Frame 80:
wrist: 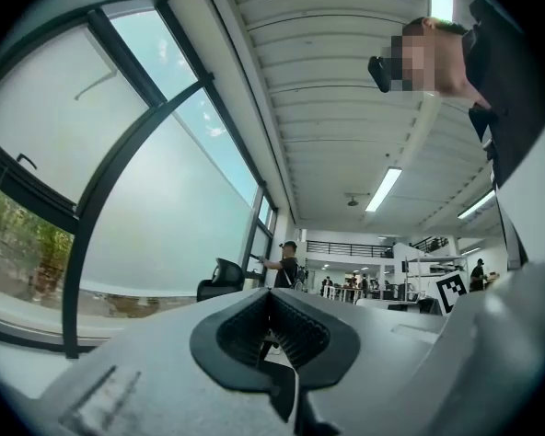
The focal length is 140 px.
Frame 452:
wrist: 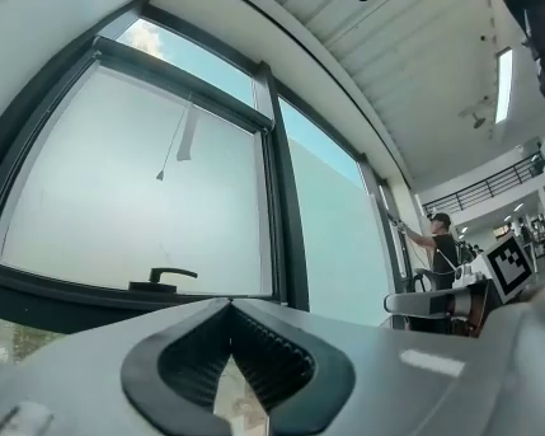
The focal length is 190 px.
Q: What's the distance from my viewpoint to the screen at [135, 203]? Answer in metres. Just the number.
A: 0.41
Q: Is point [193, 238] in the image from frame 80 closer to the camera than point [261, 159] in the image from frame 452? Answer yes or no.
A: No
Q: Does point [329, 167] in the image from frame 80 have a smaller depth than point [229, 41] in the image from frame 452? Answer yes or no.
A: No
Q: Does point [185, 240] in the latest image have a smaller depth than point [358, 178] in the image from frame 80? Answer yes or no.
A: Yes
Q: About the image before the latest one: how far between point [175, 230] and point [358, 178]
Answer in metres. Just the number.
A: 2.66
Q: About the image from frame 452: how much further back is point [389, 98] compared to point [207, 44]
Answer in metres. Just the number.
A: 0.92
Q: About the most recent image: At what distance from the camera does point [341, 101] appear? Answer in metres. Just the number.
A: 1.53
